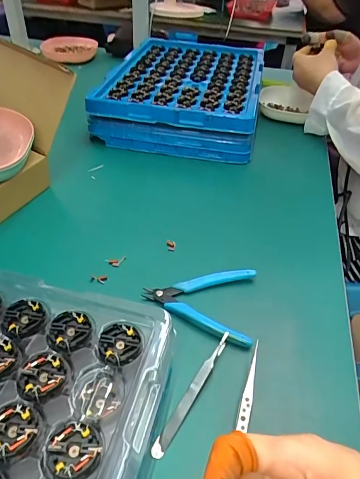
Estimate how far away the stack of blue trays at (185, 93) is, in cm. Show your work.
Opposite edges: (87, 94), (258, 113)
Actual size across the line of sight ≈ 33.9 cm
Size in pixels = √((258 − 87)² + (113 − 94)²) = 172 px
Focal length ≈ 380 px
Depth = focal length × actual size ÷ size in pixels = 380 × 33.9 ÷ 172 = 74.9 cm
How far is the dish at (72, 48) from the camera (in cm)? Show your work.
Opposite edges: (40, 48), (97, 51)
Actual size across the line of sight ≈ 15.3 cm
Size in pixels = √((97 − 40)² + (51 − 48)²) = 57 px
Depth = focal length × actual size ÷ size in pixels = 380 × 15.3 ÷ 57 = 102.0 cm
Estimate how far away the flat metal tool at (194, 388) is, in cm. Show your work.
Opposite edges: (228, 332), (153, 458)
Actual size across the line of sight ≈ 12.3 cm
Size in pixels = √((228 − 153)² + (458 − 332)²) = 147 px
Depth = focal length × actual size ÷ size in pixels = 380 × 12.3 ÷ 147 = 31.8 cm
